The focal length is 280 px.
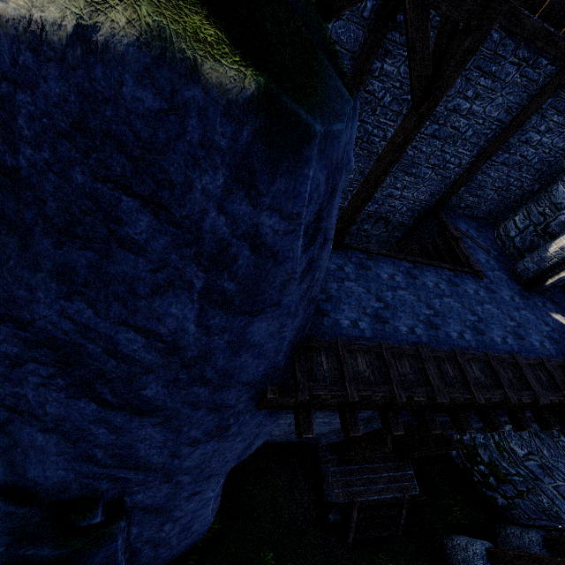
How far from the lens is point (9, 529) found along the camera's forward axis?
3.57 meters

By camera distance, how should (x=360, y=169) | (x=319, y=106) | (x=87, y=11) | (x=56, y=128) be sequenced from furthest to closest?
(x=360, y=169), (x=319, y=106), (x=56, y=128), (x=87, y=11)

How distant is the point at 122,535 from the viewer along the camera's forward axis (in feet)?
15.9

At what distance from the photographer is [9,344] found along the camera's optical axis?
9.04 ft

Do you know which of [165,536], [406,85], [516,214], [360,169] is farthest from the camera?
[516,214]

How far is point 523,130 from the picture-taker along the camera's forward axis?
339 inches

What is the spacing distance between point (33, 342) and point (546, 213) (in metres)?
13.3

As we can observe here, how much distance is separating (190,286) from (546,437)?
11514mm

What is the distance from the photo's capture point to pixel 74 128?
200 centimetres

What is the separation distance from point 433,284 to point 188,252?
7.10 metres

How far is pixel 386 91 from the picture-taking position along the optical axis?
7.46 metres

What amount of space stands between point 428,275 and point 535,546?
972cm

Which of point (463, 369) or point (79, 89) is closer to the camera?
point (79, 89)

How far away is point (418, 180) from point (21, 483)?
11.8 metres

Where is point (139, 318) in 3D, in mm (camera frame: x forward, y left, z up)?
(2879, 1453, -364)

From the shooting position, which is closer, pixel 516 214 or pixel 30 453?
pixel 30 453

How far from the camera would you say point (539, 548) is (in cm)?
906

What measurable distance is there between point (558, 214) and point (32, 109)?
12.8 m

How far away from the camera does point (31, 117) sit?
197 cm

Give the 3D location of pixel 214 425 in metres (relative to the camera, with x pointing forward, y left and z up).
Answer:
(4.48, 1.09, -2.26)

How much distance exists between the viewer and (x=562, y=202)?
8.97 metres

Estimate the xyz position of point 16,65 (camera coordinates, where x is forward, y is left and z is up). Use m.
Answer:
(1.83, 1.73, 1.41)

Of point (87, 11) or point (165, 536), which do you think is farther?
point (165, 536)
